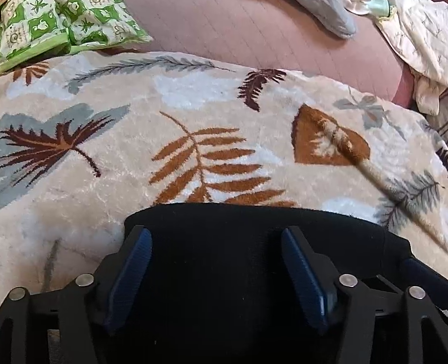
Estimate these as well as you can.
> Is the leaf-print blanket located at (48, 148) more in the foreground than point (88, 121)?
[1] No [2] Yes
2
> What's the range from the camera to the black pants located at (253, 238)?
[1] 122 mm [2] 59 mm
1
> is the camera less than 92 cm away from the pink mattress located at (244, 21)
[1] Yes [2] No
1
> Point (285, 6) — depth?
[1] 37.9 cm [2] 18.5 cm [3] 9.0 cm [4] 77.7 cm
1
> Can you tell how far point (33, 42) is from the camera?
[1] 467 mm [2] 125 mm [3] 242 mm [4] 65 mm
3
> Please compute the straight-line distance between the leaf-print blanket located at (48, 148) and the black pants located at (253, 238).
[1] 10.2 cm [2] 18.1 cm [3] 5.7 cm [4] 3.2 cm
2
